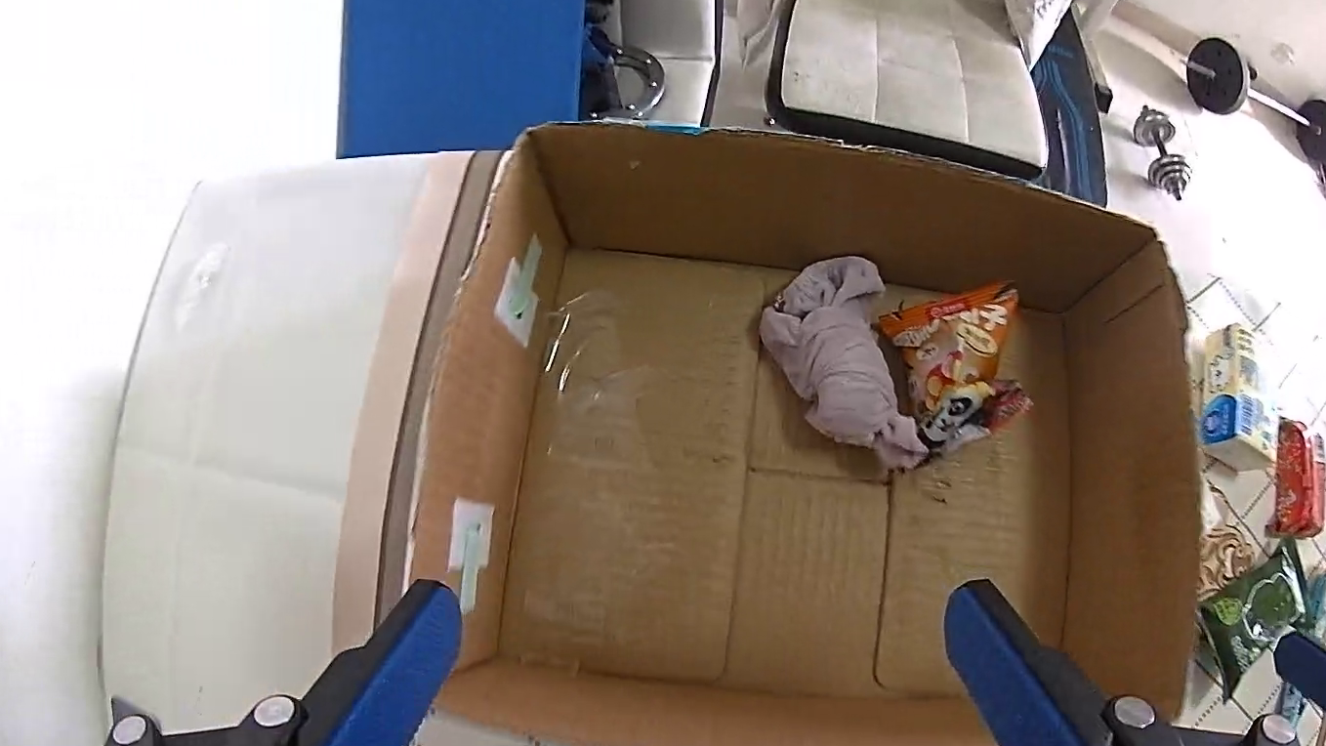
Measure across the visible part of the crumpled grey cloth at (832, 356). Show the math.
True span ≈ 9.6 cm
Edges: (809, 265), (856, 446)
Span in the image = √((856 - 809)² + (446 - 265)²) = 187 px
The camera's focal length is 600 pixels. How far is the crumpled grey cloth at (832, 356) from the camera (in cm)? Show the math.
Depth = focal length · true span / span in the image = 600 · 9.6 / 187 = 30.8 cm
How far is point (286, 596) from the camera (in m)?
0.298
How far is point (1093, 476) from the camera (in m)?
0.289
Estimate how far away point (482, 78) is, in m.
0.587
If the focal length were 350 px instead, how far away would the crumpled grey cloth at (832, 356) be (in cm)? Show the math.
Depth = focal length · true span / span in the image = 350 · 9.6 / 187 = 18.0 cm
